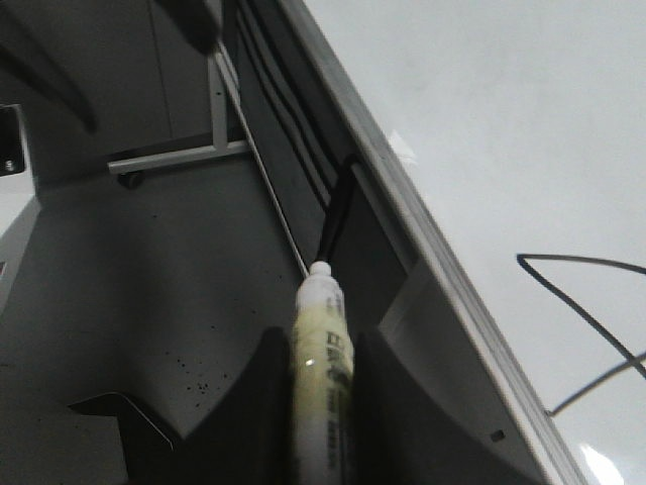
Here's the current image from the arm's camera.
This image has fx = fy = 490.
The range from the camera to the point at (254,285) is 1.27 m.
The camera sees the point at (197,258) at a depth of 1.30 m.
Relative to the camera, the point at (582,459) sits at a depth of 0.27 m.
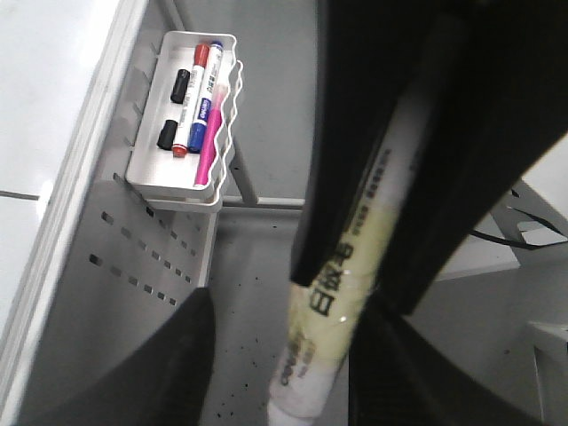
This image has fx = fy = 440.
The range from the camera to the point at (382,34) is 0.07 m.
The camera sees the point at (419,16) at a depth of 0.07 m.
Relative to the camera, the point at (284,262) sits at a depth of 1.17 m.
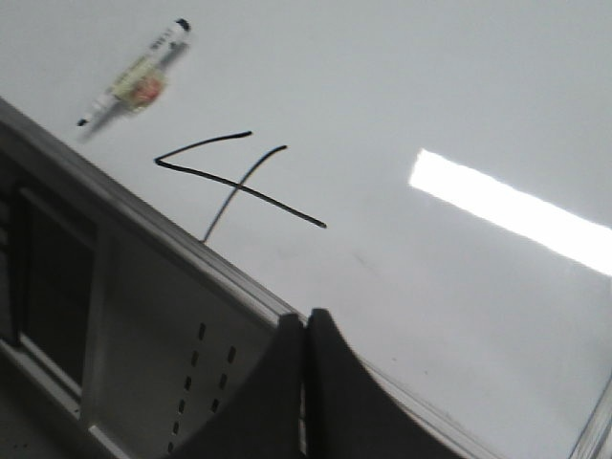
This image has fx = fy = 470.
The range from the camera to the point at (456,441) is 0.31 m.
The camera sees the point at (315,107) at a depth of 0.40 m.
Relative to the camera, the point at (297,293) sits at a depth of 0.36 m.
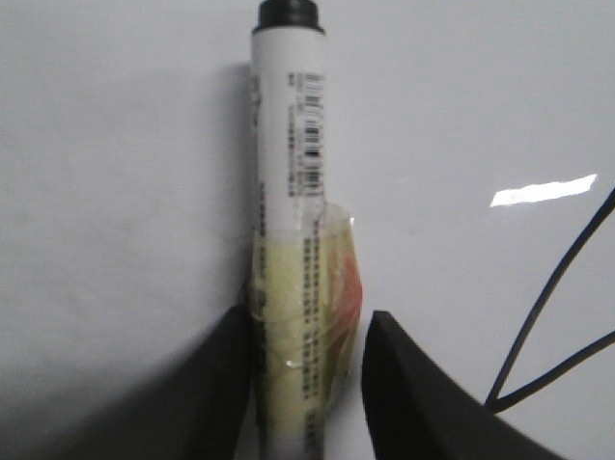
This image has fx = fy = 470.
The range from the camera to the point at (512,260) is 0.13 m.
The camera sees the point at (242,215) at a depth of 0.11 m.
Relative to the camera, the point at (11,204) sits at a depth of 0.10 m.
